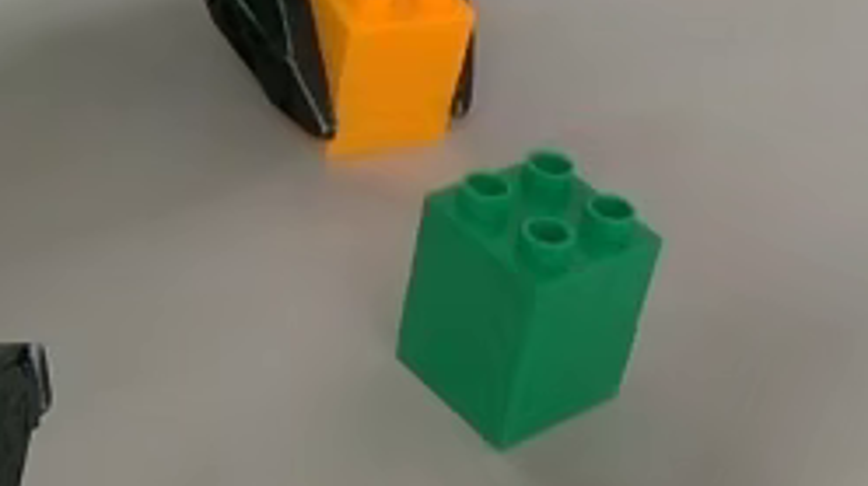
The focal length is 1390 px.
For the green cube at 530,274, the width is 4.2 cm.
Straight-line distance, the orange-yellow cube at 390,8 to the green cube at 530,274: 9.6 cm.
The z-distance from the camera to the green cube at 530,274 is 23.2 cm.
